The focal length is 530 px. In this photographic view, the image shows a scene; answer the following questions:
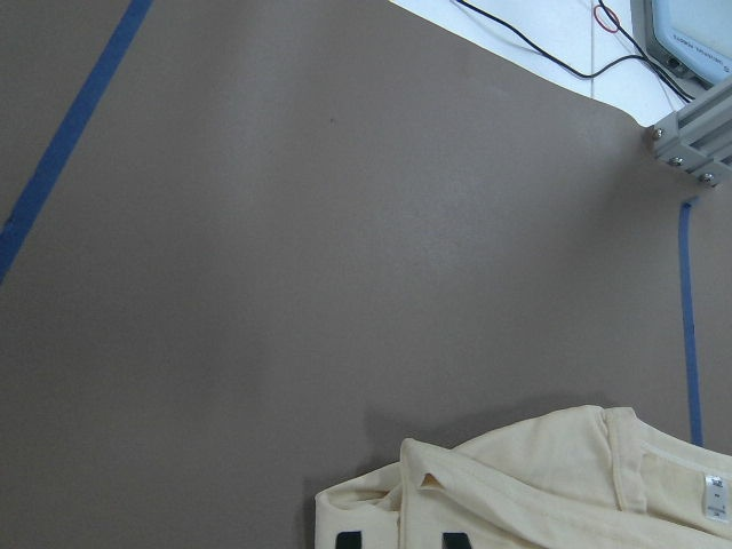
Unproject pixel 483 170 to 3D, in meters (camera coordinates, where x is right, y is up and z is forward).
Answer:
(0.076, 0.069, 0.346)

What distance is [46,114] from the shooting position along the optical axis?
25.3cm

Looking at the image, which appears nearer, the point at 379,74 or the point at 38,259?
the point at 38,259

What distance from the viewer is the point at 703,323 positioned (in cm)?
37.6

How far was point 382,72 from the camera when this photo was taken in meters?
0.34

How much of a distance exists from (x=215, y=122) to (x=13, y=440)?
17.6 centimetres

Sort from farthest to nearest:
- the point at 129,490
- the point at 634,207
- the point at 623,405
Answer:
1. the point at 634,207
2. the point at 623,405
3. the point at 129,490

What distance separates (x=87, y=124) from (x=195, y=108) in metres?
0.05

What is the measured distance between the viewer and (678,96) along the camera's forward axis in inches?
26.06

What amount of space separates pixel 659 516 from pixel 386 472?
0.571ft

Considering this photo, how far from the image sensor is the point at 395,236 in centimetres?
30.3

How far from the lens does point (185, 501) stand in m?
0.22

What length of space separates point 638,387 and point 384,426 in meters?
0.18

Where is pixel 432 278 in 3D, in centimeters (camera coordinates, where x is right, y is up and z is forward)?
(3.8, -0.1, 30.3)

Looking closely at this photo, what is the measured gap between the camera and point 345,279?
0.28 metres

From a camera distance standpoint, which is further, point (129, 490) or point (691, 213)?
point (691, 213)

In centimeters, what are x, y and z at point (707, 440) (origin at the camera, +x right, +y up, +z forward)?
(21.8, -10.4, 33.8)

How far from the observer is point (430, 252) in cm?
30.9

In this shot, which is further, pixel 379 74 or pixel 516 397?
pixel 379 74

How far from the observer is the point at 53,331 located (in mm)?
223

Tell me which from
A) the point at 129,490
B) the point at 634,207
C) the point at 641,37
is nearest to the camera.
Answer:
the point at 129,490

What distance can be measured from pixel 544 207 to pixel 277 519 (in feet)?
0.83

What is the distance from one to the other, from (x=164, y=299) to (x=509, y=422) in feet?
0.62
